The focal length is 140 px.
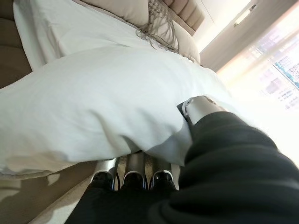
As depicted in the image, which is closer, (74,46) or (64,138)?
(64,138)

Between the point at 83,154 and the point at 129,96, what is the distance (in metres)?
0.048

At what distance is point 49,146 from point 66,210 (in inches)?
6.33

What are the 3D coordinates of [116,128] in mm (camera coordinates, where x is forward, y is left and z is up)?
(92, 21, -9)

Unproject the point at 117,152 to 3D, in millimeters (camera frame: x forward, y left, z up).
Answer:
(102, 22, -28)

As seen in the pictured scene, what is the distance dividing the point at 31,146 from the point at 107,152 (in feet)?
0.141

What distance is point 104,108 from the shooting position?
0.292 feet

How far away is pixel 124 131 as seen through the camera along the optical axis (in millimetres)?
94

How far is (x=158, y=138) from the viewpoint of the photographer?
0.099 m

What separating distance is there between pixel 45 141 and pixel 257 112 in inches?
140.69

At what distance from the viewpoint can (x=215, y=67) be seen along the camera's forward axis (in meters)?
3.168

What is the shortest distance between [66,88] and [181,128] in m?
0.077

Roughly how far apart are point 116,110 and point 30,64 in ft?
1.827

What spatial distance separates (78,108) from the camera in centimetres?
8.6

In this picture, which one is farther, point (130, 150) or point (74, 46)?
point (74, 46)

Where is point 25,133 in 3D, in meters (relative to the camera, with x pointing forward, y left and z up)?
(0.083, 0.071, -0.012)

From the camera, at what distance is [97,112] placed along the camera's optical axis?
0.088 meters

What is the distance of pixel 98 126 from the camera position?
0.297ft

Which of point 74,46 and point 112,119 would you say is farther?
point 74,46

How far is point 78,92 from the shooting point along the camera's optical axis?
3.45 inches

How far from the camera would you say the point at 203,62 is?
3.186m
